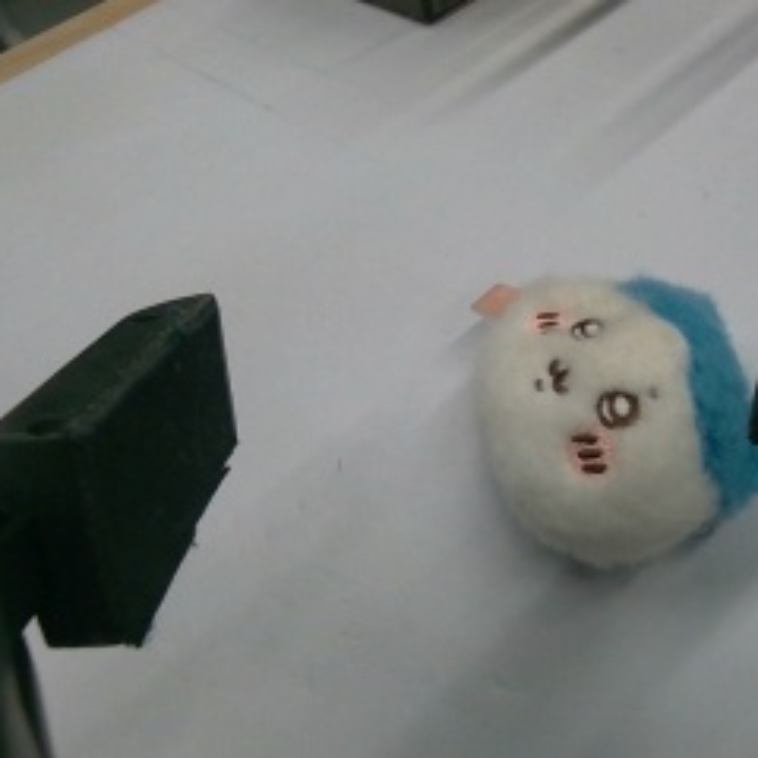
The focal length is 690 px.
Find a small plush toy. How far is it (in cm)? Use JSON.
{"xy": [626, 462], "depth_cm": 12.2}
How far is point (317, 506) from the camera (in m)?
0.16
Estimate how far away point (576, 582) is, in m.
0.14
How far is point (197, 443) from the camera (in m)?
0.09
